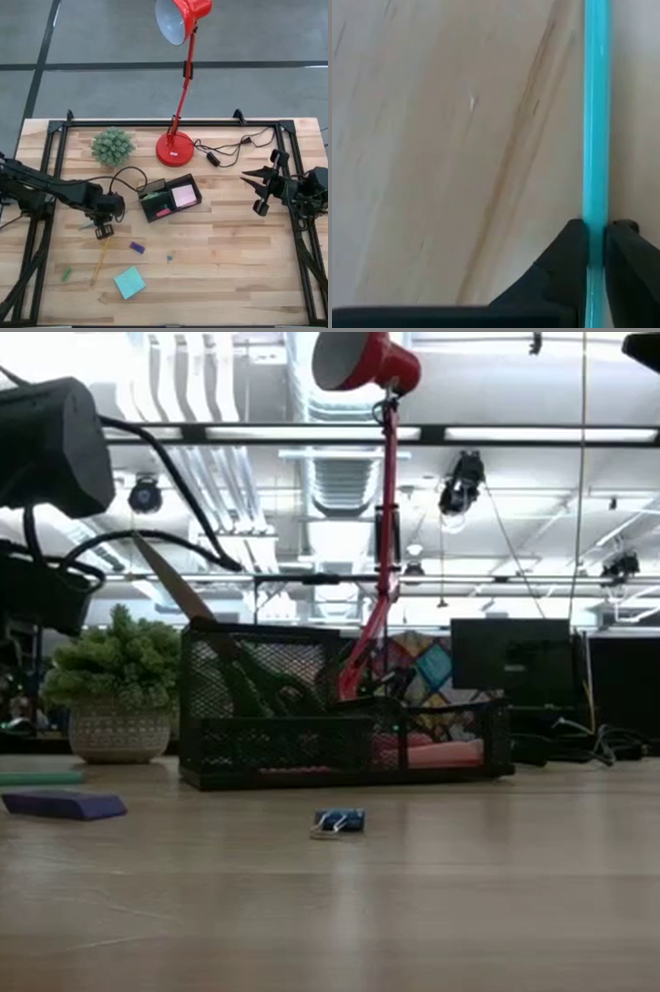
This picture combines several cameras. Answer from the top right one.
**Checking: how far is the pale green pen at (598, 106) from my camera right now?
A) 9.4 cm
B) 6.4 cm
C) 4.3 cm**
A)

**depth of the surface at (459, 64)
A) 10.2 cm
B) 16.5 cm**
A)

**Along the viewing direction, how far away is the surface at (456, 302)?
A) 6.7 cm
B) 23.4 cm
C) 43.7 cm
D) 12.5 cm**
D)

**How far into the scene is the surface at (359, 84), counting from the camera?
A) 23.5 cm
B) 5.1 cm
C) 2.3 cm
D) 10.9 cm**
D)

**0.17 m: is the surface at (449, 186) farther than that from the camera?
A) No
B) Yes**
A)

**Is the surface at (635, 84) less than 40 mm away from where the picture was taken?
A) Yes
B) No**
B)

